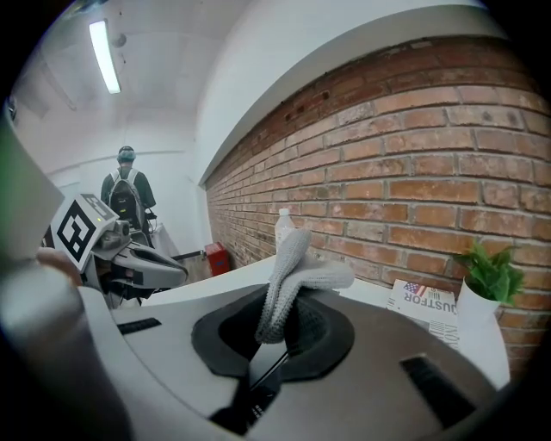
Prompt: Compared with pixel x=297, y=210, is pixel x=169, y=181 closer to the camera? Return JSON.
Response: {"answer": false}

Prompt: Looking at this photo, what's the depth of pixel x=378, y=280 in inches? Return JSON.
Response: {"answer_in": 12.1}

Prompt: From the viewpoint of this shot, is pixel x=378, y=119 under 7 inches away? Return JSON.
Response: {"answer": false}

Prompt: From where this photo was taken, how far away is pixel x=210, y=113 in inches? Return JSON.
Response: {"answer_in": 41.6}

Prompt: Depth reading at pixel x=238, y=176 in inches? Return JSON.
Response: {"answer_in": 38.7}

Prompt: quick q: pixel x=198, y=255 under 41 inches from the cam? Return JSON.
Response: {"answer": false}

